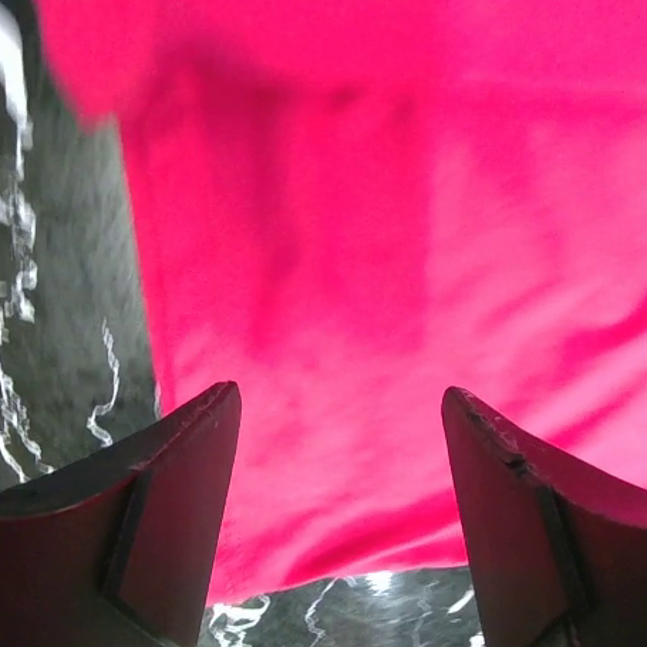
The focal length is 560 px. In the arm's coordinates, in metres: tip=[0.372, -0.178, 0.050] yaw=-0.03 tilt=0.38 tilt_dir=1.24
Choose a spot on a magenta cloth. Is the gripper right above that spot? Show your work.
Magenta cloth: at (521, 194)
Spot straight below the gripper: (328, 334)
Gap right in the image ≈ 0.057 m
Gap up in the image ≈ 0.046 m
Image right, in the arm's axes = (cos(yaw), sin(yaw)) = (cos(-0.03), sin(-0.03)) = (1.000, -0.030)
Image up, in the arm's axes = (-sin(yaw), cos(yaw)) = (0.030, 1.000)
Move = gap right × image right + gap up × image up = 0.057 × (1.000, -0.030) + 0.046 × (0.030, 1.000) = (0.058, 0.044) m
Goal = tip + move = (0.372, -0.178) + (0.058, 0.044) = (0.430, -0.134) m
Distance to move = √(0.058² + 0.044²) = 0.073 m
Lined up (within 0.02 m)? 0.073 ≥ 0.02, so no
